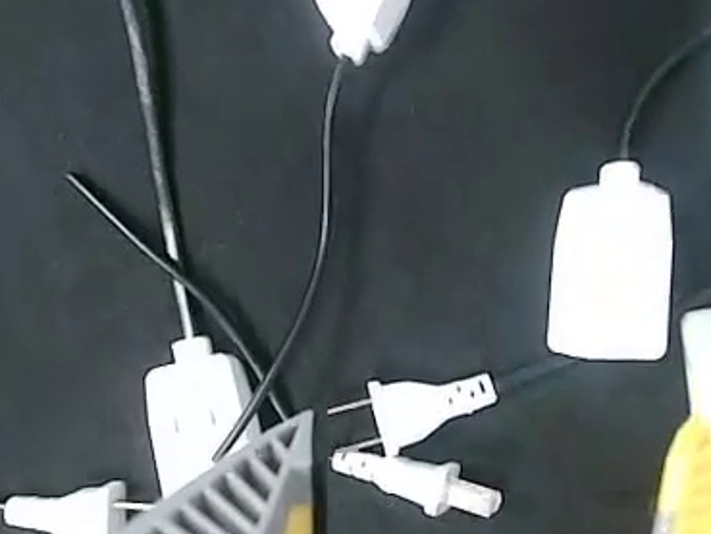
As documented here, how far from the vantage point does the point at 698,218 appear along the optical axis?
266mm

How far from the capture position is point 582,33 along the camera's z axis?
0.269 m

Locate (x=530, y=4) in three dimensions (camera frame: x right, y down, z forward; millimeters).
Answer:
(54, -80, 271)

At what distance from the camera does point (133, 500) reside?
28.9cm

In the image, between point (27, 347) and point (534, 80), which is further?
point (27, 347)

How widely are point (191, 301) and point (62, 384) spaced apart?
0.171ft

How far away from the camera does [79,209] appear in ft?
0.952

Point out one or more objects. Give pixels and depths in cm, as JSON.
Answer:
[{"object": "small outlet", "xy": [195, 417], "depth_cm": 26.7}]

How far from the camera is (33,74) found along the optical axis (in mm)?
291

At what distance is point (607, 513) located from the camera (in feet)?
0.890

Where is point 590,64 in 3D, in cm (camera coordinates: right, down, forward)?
(7.2, -6.2, 26.9)

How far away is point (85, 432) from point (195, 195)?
8.7 cm

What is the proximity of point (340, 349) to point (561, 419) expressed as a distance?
0.240ft

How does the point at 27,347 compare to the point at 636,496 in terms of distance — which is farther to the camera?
the point at 27,347

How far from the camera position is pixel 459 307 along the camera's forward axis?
27.6 centimetres

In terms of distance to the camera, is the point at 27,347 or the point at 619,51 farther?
the point at 27,347

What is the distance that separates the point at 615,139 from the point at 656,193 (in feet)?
0.088

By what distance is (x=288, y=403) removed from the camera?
0.283 metres
